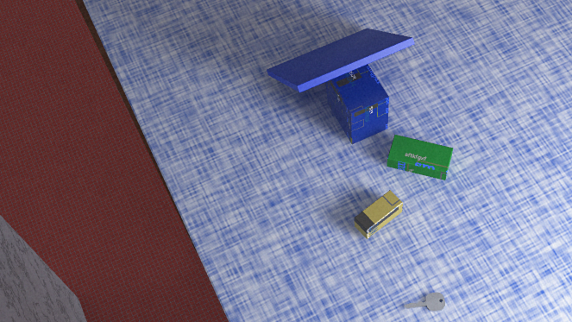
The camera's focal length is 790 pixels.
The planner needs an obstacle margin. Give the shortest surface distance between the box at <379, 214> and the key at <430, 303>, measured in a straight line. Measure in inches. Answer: 3.6 inches
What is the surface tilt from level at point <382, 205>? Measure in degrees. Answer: 0°
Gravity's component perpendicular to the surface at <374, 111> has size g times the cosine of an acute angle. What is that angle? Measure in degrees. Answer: 90°
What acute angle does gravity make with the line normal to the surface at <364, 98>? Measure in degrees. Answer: 0°
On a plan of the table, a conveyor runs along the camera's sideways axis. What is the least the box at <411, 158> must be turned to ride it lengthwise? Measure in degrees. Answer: 18°
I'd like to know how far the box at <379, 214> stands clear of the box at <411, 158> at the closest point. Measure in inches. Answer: 1.7 inches
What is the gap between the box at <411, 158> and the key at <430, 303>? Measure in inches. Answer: 5.7 inches
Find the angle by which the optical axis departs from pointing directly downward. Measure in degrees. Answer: 31°
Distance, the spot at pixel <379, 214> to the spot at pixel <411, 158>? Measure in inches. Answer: 3.4 inches
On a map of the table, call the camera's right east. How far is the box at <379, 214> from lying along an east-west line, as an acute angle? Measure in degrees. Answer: 38°
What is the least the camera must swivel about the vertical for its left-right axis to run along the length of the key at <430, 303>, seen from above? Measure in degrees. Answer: 6°
